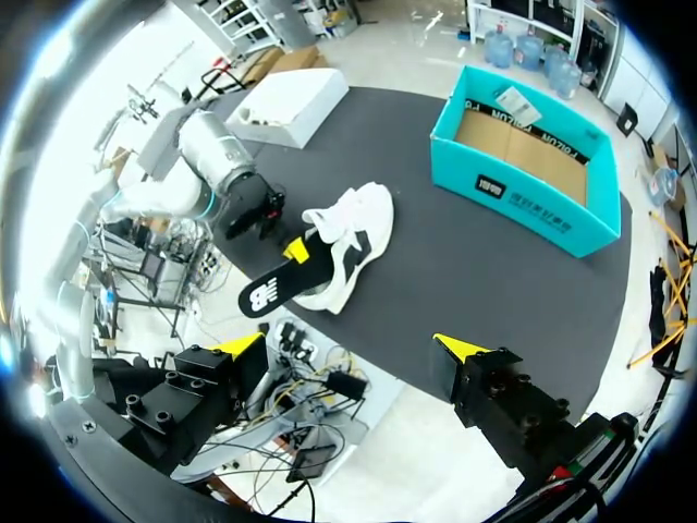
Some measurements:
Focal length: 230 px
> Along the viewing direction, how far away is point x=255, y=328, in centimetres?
141.9 centimetres or so.
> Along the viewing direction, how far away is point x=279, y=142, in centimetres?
64.9 centimetres or so.
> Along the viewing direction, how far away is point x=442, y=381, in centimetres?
9.9 centimetres or so.
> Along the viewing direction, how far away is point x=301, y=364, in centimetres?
112.9 centimetres or so.
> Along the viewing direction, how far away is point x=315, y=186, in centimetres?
57.4 centimetres or so.
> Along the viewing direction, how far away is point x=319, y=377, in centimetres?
108.7 centimetres or so.
